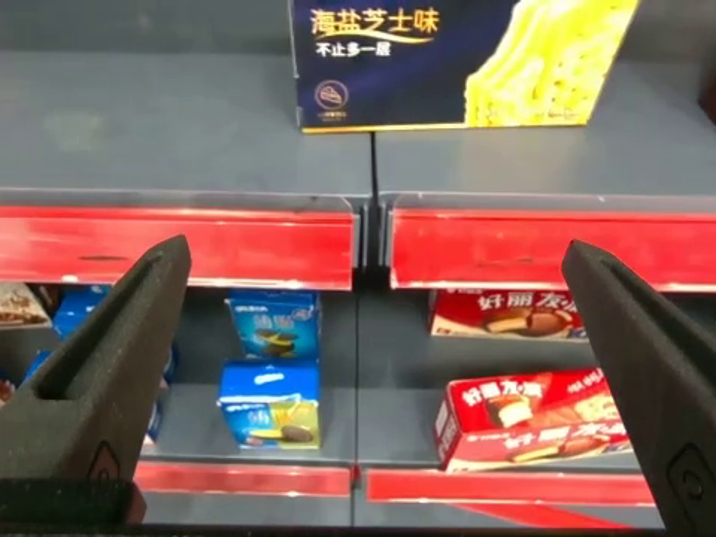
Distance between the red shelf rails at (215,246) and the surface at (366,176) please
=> 8.6 centimetres
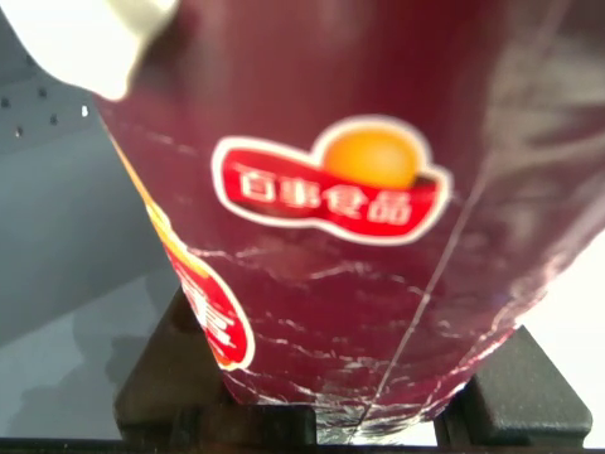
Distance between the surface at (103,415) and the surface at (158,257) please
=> 10.1 centimetres
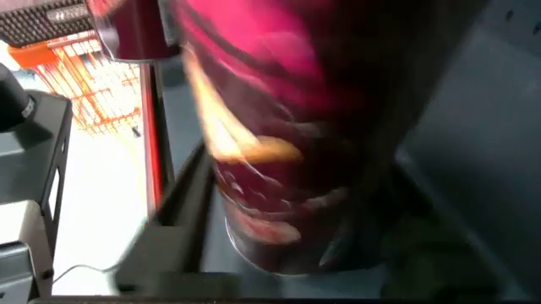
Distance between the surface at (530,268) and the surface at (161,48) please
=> 26.4 centimetres
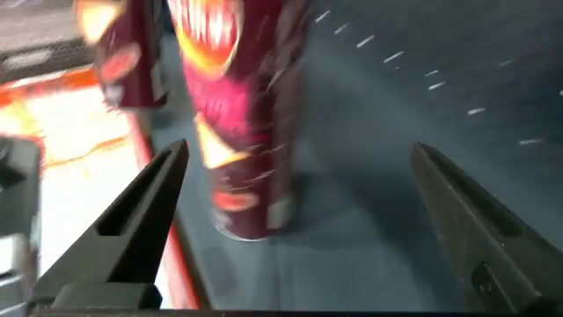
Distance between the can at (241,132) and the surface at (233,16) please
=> 5.9 centimetres
